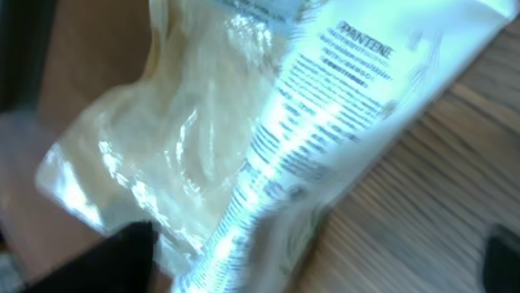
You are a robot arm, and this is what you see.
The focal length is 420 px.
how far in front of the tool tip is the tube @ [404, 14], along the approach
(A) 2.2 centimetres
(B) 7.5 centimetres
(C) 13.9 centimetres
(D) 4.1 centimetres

(B) 7.5 centimetres

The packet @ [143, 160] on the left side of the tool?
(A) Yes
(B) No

(A) Yes

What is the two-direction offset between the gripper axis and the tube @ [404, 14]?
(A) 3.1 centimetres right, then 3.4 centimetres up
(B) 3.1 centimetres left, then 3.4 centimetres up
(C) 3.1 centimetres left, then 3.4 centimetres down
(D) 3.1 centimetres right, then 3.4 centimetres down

(A) 3.1 centimetres right, then 3.4 centimetres up

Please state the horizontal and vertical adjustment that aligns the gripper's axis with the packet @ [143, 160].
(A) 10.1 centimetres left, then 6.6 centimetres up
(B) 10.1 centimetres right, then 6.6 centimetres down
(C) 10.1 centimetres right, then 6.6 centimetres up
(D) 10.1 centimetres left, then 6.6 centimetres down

(D) 10.1 centimetres left, then 6.6 centimetres down

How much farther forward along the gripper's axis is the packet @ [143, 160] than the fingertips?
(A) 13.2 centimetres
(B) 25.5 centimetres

(A) 13.2 centimetres

